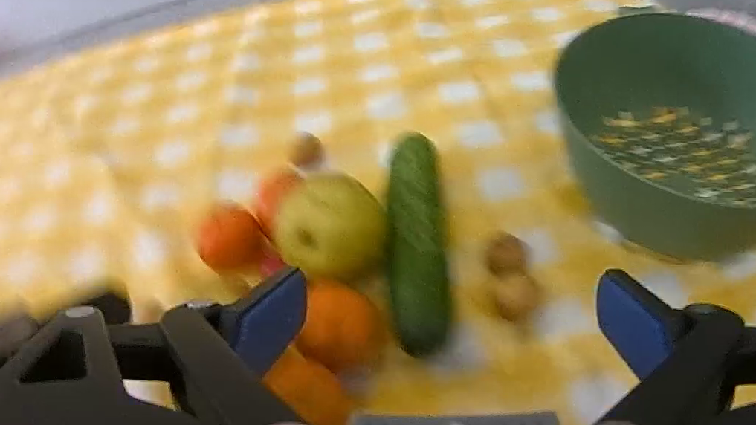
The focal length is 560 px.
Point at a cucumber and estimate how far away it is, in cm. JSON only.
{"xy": [418, 266], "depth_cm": 28.7}
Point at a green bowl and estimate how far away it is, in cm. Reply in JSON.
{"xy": [645, 61], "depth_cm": 39.8}
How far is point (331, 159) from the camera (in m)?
0.41
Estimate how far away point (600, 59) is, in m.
0.38
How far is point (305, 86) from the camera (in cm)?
48.2
